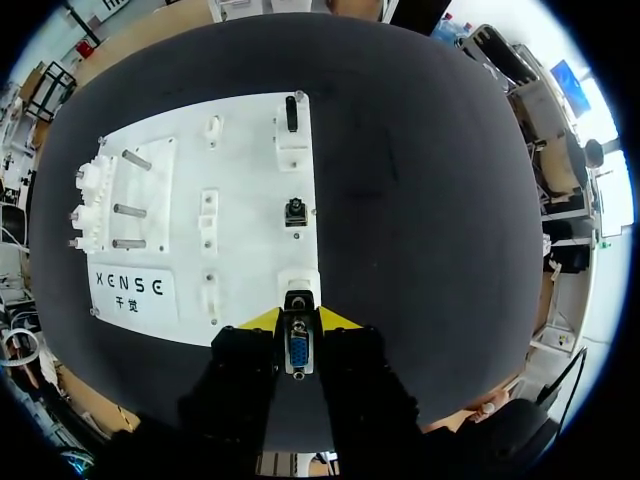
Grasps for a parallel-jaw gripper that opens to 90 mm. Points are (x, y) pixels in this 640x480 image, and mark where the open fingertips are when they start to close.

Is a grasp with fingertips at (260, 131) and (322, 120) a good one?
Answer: Yes

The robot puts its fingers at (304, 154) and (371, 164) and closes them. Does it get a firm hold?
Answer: No

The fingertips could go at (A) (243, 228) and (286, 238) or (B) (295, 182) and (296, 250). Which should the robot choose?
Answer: B

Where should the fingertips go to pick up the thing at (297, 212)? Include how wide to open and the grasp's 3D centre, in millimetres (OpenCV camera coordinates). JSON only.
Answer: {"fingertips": [[273, 215], [319, 216]], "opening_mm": 38, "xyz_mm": [-10, -15, 174]}

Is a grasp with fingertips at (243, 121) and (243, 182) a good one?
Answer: No

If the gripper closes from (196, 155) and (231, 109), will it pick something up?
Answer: Yes

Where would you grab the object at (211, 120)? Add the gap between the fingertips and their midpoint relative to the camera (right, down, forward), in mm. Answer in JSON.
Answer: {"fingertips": [[199, 132], [231, 129]], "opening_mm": 34, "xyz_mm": [-91, -101, 175]}

